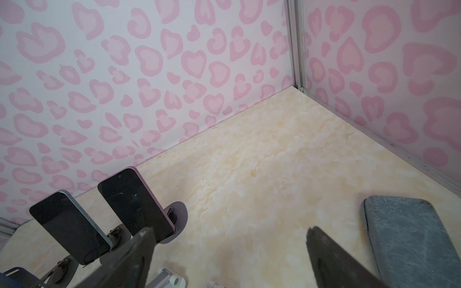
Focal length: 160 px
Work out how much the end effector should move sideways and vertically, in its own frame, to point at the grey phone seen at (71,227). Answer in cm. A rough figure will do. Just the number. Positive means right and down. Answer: (-30, 18)
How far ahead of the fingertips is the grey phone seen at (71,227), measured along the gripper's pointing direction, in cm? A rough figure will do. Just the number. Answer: 15
